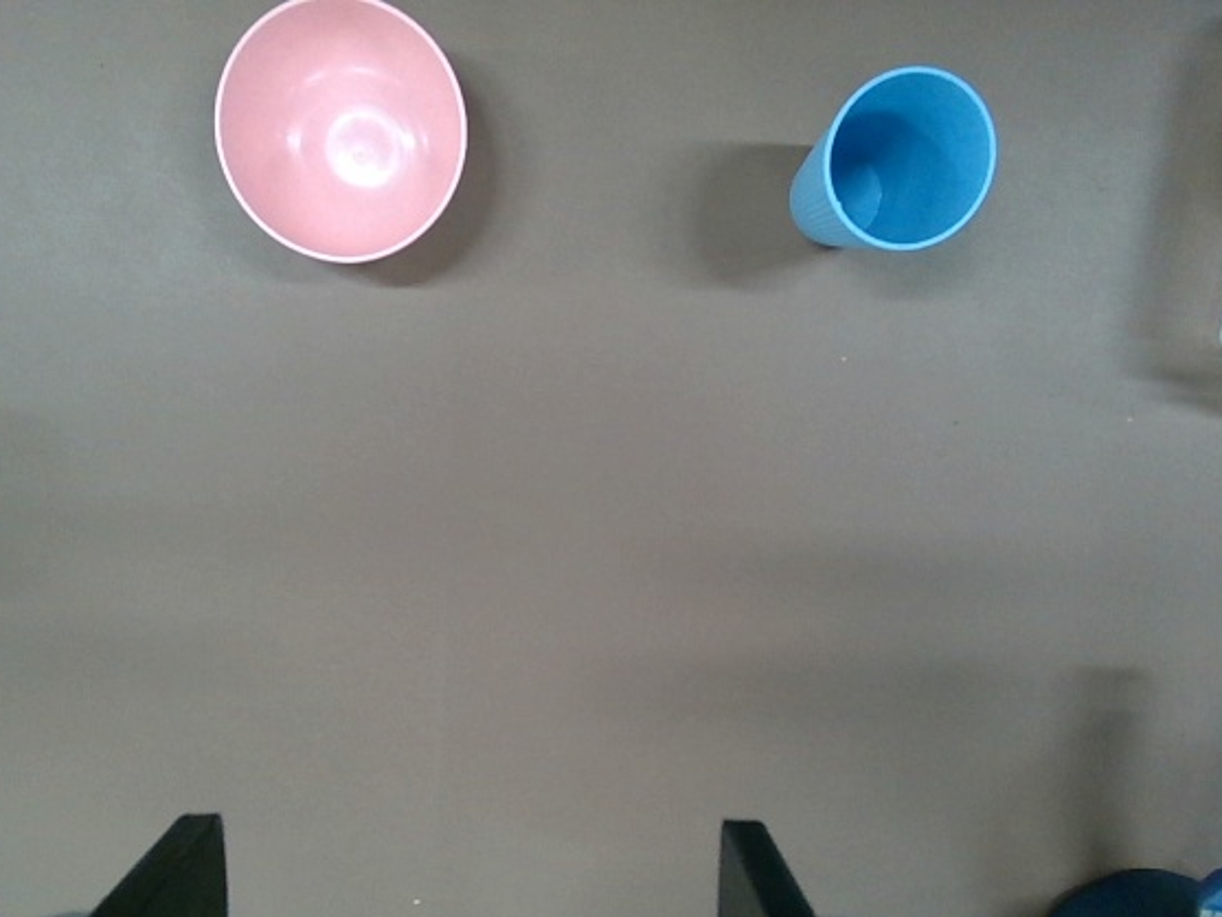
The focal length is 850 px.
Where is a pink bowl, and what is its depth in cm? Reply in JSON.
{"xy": [338, 110], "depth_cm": 49.4}
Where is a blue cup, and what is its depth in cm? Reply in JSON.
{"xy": [898, 174], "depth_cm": 48.6}
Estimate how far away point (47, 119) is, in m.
0.506
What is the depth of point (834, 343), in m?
0.530
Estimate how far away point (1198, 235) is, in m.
0.515
